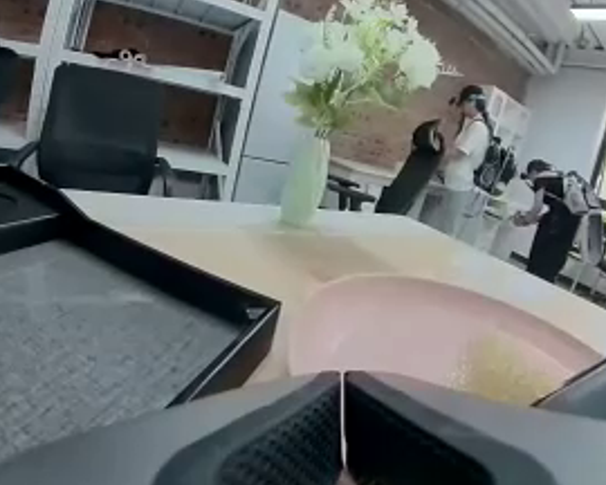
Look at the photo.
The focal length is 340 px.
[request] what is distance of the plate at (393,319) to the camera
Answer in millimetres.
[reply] 262 mm
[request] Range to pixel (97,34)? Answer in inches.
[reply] 65.6 in
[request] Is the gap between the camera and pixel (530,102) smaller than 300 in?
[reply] yes
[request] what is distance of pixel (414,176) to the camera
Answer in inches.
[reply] 69.3 in
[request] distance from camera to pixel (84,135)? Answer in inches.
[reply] 47.1 in
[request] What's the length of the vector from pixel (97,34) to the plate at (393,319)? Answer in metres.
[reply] 2.310 m
